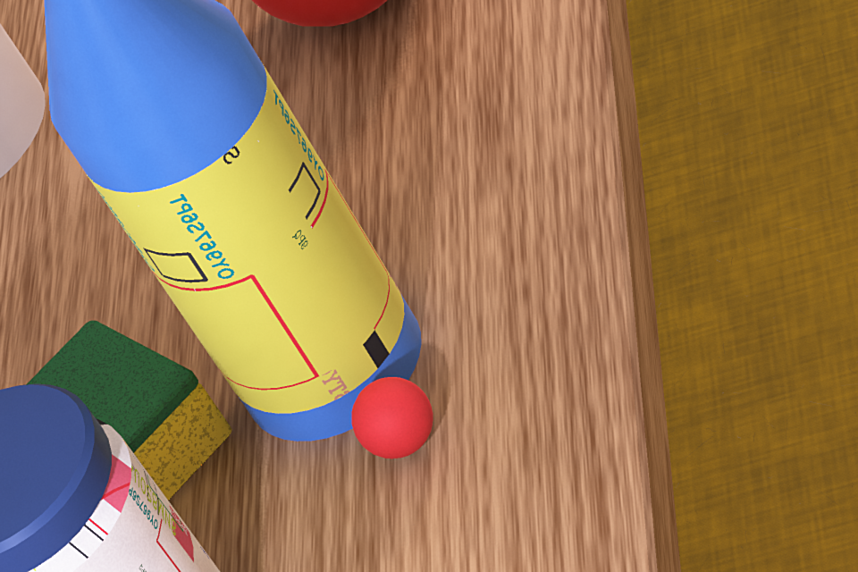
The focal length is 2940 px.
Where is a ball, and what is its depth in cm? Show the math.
Location: (391, 417)
Endpoints: (351, 417), (433, 417)
Size in the image = 433 - 351 = 82 px
Real size ≈ 2.6 cm
Depth = focal length * real size / size in the image = 2940 * 2.6 / 82 = 93.2 cm
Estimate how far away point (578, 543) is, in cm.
90.7
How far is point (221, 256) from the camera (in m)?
0.93
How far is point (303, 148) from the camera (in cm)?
93.4
